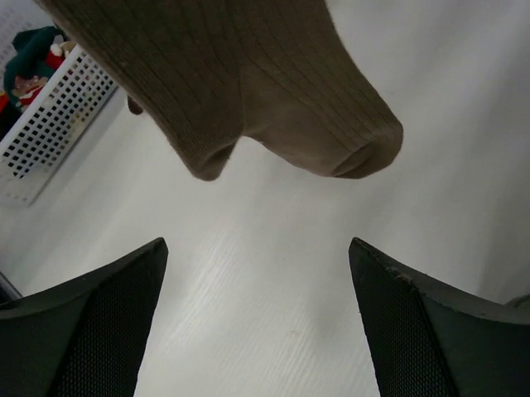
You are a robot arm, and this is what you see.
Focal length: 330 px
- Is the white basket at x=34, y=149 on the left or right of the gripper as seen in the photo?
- My answer: left.
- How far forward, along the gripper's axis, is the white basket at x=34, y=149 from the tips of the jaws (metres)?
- I'd say 0.264 m.
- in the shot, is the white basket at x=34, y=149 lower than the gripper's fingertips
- No.
